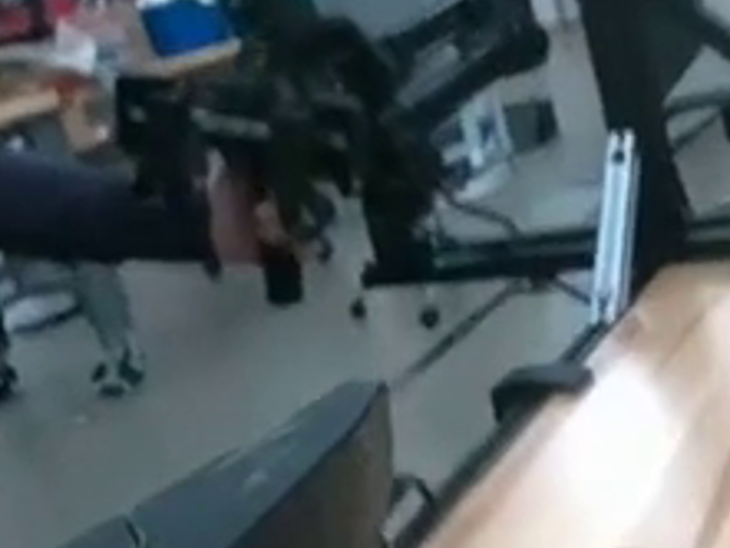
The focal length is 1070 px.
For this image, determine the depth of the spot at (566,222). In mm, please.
909 millimeters
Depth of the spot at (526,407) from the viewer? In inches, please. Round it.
25 inches
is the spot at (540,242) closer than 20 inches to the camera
nope
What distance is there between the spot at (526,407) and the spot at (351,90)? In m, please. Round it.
0.37 meters
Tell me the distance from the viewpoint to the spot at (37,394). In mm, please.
3941 millimeters
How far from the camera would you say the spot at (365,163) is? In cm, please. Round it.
91 centimeters
